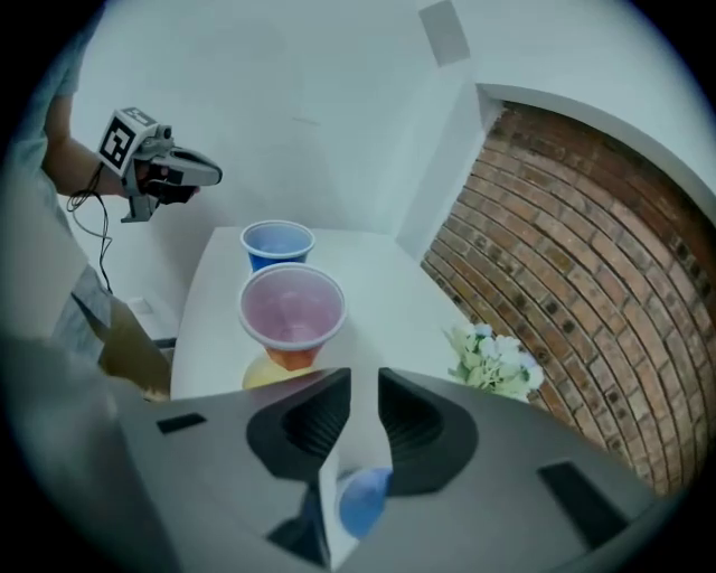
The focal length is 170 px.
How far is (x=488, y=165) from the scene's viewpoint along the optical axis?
458 millimetres

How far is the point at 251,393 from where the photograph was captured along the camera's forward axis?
2.43 inches

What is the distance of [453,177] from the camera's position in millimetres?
539

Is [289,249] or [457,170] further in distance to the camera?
[457,170]

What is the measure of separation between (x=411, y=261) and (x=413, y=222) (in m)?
0.182

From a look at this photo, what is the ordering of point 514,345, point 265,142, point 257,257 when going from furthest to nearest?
point 265,142, point 514,345, point 257,257

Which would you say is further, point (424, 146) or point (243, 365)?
point (424, 146)

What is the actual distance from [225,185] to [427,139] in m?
0.668

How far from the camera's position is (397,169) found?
584 millimetres

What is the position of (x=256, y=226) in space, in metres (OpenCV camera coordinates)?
(-0.119, -0.064, 0.159)

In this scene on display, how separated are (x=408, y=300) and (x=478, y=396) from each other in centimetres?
34.2

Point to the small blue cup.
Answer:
[366,499]

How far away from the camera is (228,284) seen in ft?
0.863

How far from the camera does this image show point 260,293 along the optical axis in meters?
0.117

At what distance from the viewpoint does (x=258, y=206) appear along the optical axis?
47.6 cm

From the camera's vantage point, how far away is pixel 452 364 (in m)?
0.294

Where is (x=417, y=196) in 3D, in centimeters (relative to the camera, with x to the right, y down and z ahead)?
(18.3, -31.7, 54.8)

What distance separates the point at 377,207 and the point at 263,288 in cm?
66.9
